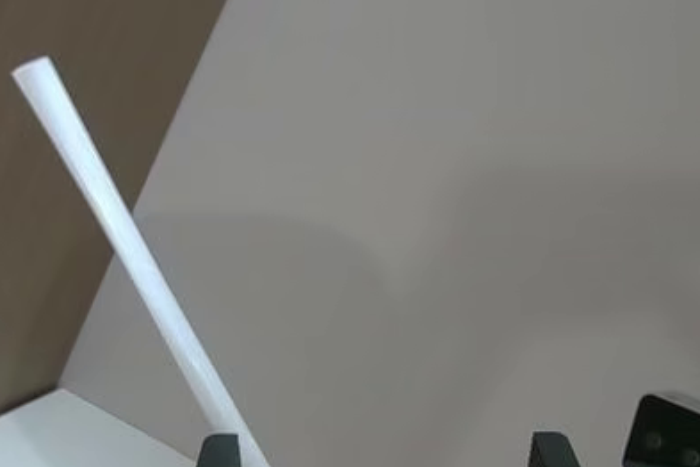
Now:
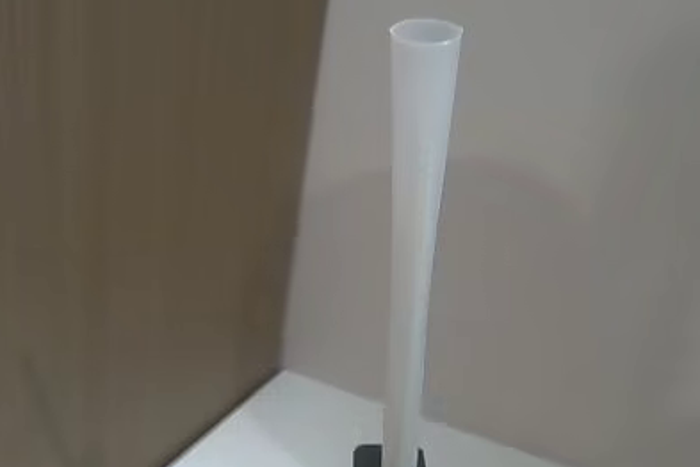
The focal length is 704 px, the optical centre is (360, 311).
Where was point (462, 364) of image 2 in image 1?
[250, 408]
